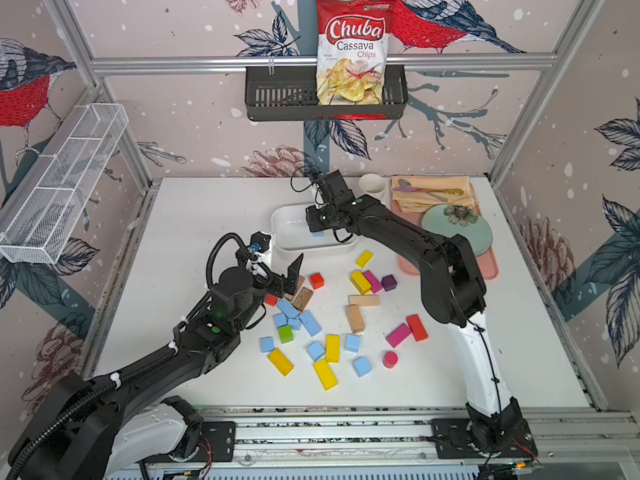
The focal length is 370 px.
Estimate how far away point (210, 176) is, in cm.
124.9
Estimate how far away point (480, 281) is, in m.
0.614
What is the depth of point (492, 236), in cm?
105.9
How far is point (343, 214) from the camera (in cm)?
75.6
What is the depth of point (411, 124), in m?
1.120
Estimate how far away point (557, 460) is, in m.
0.729
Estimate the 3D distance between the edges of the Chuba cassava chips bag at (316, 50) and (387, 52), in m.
0.166
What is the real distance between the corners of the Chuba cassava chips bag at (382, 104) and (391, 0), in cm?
23.2
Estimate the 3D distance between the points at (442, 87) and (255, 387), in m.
0.916
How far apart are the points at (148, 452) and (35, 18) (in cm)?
87.6
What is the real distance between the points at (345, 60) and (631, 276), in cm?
77.2
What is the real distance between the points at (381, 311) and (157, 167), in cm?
84.9
